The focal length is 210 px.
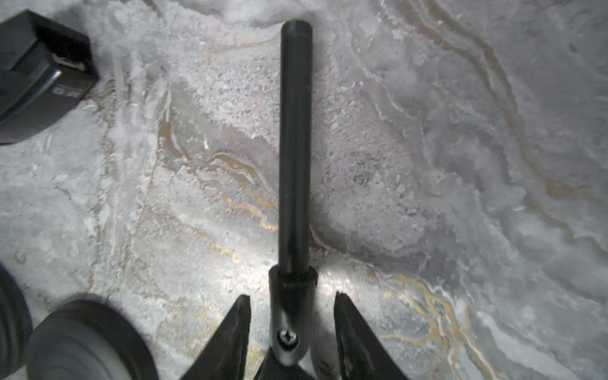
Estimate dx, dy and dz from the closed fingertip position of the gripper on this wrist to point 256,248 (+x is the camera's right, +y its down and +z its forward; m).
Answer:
(-0.024, -0.015, 0.037)

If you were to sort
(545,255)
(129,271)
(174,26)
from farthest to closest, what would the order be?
(129,271) → (174,26) → (545,255)

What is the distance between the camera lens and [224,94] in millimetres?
125

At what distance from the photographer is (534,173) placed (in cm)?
9.7

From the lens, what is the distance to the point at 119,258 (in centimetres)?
15.8

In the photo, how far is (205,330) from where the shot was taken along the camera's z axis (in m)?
0.148

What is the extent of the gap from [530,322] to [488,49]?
0.123m

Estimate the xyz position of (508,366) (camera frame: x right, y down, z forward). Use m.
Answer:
(0.109, 0.086, 0.108)

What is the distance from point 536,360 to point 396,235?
86 mm

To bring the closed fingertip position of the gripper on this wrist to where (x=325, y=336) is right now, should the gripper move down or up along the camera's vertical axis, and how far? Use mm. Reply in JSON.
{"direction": "down", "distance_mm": 34}

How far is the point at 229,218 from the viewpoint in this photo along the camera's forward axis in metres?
0.134

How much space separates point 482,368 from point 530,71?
0.137 metres

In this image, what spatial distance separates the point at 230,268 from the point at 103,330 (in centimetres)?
11.0

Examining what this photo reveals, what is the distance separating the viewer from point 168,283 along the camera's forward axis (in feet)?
0.493

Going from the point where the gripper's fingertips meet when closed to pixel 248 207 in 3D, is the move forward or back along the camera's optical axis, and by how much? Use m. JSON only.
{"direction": "forward", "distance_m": 0.035}

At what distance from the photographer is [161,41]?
13.0 centimetres

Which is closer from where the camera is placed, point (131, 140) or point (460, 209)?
point (460, 209)

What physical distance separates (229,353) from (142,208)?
12.4cm

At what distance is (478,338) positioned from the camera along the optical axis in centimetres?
11.0

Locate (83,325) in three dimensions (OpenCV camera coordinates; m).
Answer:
(-0.155, 0.095, 0.155)

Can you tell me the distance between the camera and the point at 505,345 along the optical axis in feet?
0.354

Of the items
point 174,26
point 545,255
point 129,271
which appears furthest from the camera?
point 129,271

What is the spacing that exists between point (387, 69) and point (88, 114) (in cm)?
19.6

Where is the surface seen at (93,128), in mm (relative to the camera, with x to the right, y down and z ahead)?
(-141, -38, 149)

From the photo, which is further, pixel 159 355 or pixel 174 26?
pixel 159 355

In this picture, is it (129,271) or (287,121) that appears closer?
(287,121)

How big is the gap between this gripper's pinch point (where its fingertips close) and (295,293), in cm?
0.7
